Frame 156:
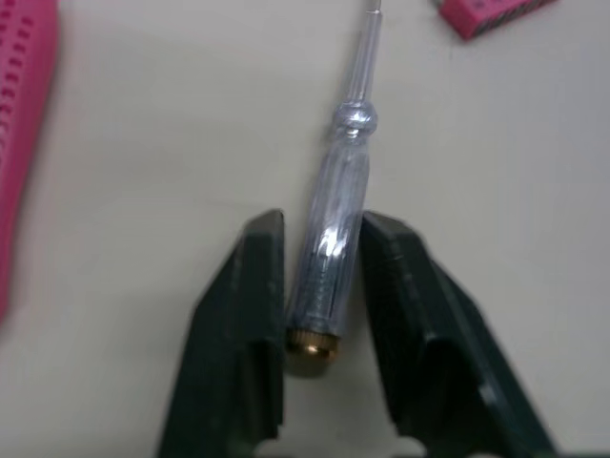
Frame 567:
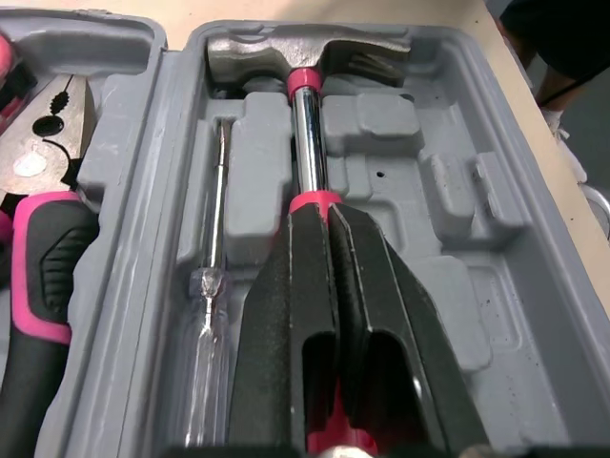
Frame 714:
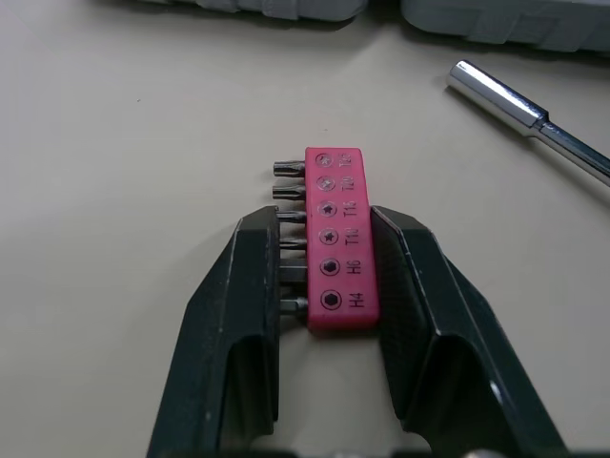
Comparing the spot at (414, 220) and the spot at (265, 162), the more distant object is the spot at (265, 162).
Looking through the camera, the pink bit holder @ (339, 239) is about 0.090 meters away.
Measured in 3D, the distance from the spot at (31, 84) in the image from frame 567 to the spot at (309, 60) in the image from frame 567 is 0.107 meters.
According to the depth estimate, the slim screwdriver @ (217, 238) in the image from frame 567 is 0.109 meters from the camera.
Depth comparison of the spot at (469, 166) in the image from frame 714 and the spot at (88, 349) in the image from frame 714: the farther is the spot at (469, 166) in the image from frame 714.
